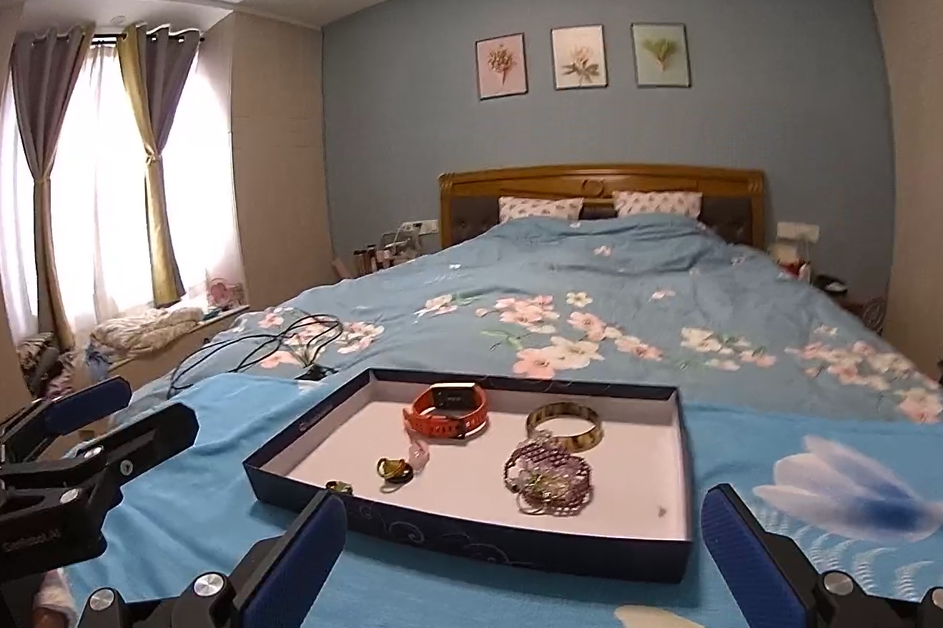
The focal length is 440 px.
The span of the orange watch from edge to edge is 2.9 inches.
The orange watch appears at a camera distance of 15.7 inches.
